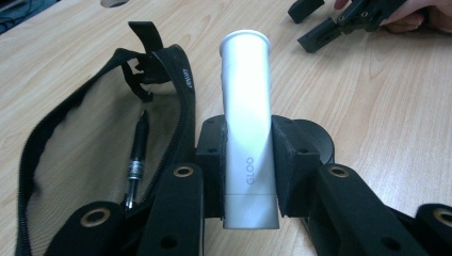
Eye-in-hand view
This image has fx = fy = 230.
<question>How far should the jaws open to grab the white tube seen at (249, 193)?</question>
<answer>0.7 inches</answer>
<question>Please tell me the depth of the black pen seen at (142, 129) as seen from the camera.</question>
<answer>8.5 inches</answer>
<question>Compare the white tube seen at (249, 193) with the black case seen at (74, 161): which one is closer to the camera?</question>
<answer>The white tube</answer>
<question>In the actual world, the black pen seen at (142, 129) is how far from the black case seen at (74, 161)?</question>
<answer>2.7 inches</answer>
